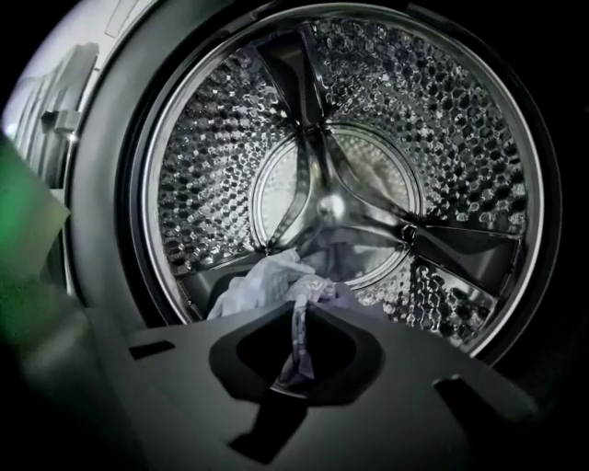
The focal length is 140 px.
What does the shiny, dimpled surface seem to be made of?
It seems to be made of shiny metal, such as stainless steel.
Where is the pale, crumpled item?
It is at the bottom of the round opening, in the drum and just beyond the gripper.
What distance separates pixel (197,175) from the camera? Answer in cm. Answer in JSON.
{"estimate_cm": 25.1}
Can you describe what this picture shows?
A gripper in the foreground points into the open metal drum of what looks like a washing machine or dryer, with some pale crumpled fabric at the bottom.
